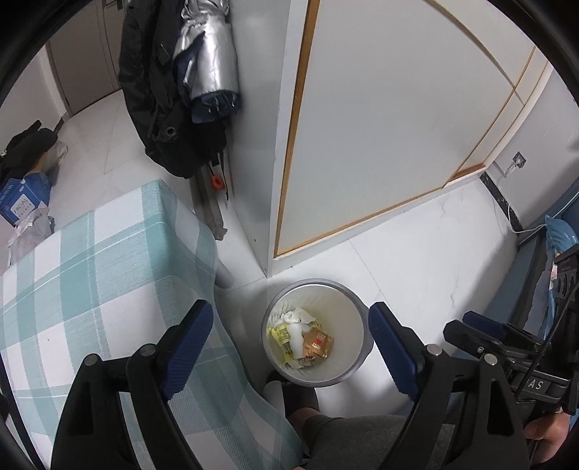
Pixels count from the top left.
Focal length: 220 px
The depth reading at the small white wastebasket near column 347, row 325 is four hundred fifty-seven millimetres.
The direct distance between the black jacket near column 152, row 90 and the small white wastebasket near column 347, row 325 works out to five hundred seventy-seven millimetres.
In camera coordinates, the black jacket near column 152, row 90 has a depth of two hundred twenty-five millimetres.
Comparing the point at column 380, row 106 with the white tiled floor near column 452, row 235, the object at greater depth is the white tiled floor near column 452, row 235.
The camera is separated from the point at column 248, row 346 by five hundred fifty-four millimetres.
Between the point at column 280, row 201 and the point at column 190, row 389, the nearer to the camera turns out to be the point at column 190, row 389.
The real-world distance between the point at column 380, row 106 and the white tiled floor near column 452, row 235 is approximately eight hundred thirty-seven millimetres.
